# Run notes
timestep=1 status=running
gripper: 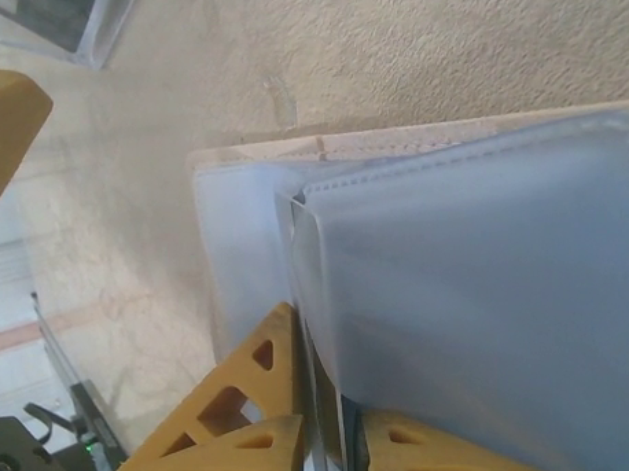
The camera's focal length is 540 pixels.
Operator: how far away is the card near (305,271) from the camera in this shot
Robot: Approximately 103 mm.
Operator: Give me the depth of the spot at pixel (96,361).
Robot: Approximately 412 mm.
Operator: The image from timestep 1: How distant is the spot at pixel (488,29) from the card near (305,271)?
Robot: Approximately 52 mm.
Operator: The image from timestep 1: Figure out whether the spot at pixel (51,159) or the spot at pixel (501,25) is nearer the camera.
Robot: The spot at pixel (501,25).
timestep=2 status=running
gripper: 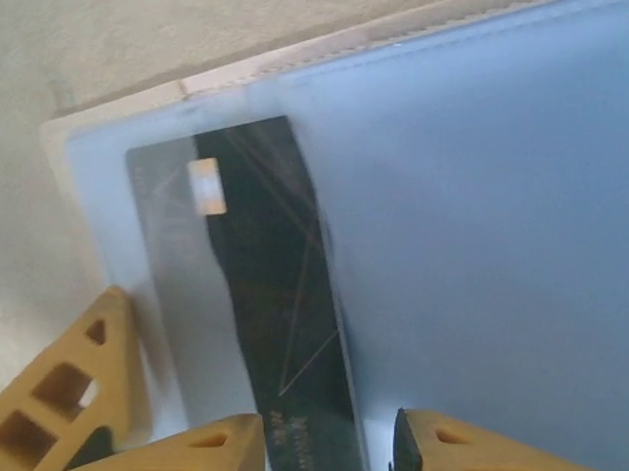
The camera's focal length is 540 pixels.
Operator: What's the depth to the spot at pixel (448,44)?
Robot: Approximately 80 mm.
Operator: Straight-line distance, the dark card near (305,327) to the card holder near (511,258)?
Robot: Approximately 46 mm.
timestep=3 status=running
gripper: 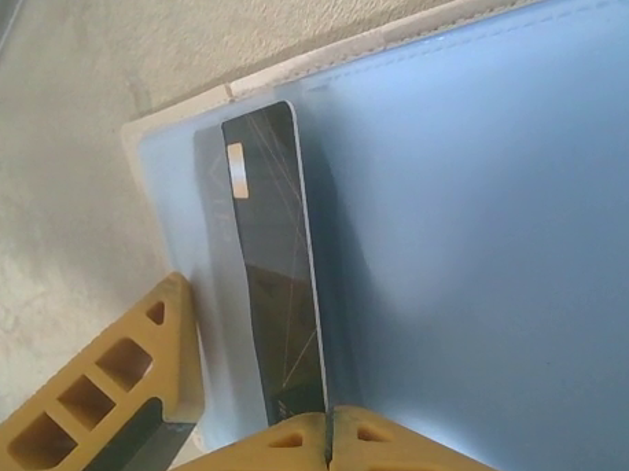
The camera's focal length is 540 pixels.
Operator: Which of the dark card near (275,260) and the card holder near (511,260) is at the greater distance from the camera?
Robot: The dark card.
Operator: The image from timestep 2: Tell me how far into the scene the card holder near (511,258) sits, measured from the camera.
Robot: Approximately 84 mm.
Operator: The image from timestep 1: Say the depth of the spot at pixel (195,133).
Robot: Approximately 163 mm.
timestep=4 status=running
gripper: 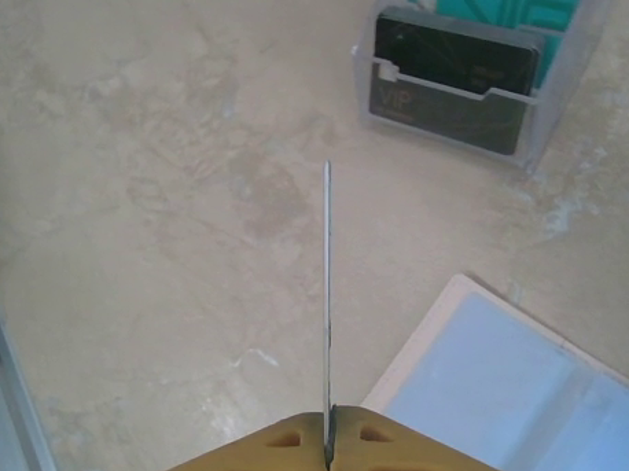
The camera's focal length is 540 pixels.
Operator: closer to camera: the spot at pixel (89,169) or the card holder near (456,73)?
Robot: The card holder near (456,73).
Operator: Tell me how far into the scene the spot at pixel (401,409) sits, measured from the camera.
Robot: Approximately 256 mm.
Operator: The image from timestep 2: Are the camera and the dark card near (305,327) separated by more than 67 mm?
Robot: Yes.
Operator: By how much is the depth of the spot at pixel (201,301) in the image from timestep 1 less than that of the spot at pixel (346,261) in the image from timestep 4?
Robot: 104 mm.
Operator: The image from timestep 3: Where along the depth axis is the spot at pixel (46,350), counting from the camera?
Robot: Approximately 291 mm.
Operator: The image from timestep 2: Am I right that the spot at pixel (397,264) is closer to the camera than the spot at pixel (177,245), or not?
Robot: Yes.
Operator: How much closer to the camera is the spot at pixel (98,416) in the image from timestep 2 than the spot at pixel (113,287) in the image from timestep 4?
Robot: 241 mm.
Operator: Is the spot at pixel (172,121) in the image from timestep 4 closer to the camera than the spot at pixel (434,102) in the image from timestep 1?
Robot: No.
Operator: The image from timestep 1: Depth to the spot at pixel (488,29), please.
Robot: Approximately 75 mm.
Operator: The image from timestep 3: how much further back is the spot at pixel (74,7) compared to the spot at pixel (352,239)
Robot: Approximately 61 mm.
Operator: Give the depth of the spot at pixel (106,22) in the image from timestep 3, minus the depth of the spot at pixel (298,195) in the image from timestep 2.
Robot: 55 mm.
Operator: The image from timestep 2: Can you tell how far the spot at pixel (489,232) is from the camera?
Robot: Approximately 85 mm.
